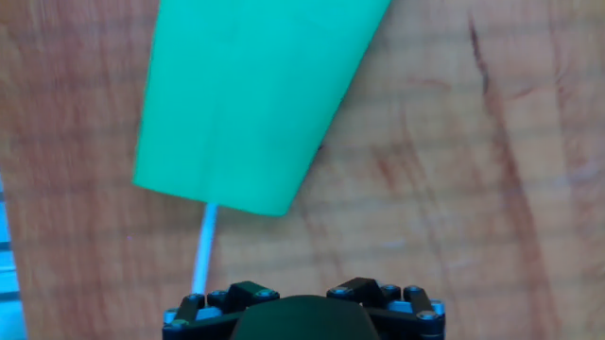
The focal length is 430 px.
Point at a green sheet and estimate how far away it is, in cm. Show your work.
Pixel: (257, 58)
Endpoints: (148, 78), (337, 109)
Apparent span = sqrt((337 - 148)**2 + (109 - 78)**2) = 192 px
Real span ~ 13.8 cm
Depth = focal length * real span / apparent span = 430 * 13.8 / 192 = 30.9 cm
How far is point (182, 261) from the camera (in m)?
0.337
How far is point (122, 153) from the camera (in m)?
0.335
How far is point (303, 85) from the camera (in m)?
0.307
